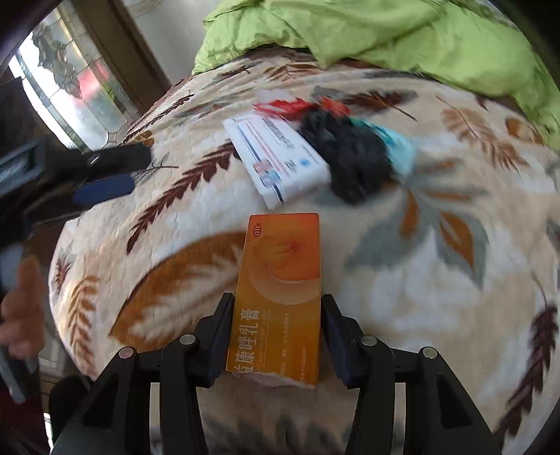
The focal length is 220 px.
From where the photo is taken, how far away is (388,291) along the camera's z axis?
0.120 metres

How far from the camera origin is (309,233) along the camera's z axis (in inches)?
4.96

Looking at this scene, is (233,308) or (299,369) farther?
(233,308)

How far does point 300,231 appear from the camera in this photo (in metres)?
0.128

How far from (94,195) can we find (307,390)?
20.5 centimetres

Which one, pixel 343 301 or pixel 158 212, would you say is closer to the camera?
pixel 343 301

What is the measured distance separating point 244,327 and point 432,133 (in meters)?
0.266

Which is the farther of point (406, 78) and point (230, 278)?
point (406, 78)

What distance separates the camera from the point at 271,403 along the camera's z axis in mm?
100

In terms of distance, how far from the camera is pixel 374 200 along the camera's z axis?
0.508 feet

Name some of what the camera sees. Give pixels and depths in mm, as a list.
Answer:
- flat orange cardboard medicine box (280, 298): 108 mm

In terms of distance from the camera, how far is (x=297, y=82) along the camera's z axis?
0.937 feet

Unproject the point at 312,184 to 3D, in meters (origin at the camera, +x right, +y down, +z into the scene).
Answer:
(0.025, -0.039, 0.142)

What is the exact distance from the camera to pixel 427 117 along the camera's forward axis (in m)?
0.189

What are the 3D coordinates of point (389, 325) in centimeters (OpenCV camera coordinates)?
(6.7, 5.0, 10.8)

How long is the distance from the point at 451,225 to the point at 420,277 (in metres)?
0.055

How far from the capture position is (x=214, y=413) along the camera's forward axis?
0.100 meters

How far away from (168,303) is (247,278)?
80 mm
